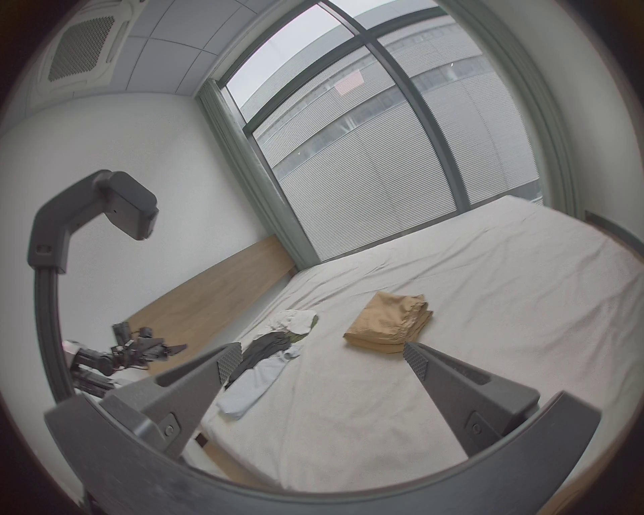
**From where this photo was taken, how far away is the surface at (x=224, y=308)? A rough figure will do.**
1058 millimetres

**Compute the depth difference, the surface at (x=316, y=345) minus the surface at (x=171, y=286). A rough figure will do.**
-235 millimetres

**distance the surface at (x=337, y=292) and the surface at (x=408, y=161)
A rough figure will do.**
1129 millimetres

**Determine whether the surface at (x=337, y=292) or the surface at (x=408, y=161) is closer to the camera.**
the surface at (x=337, y=292)

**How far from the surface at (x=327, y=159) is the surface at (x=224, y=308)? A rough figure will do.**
1429 millimetres

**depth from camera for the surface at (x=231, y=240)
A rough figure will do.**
1376 millimetres

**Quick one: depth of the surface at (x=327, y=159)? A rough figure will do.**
1380 millimetres

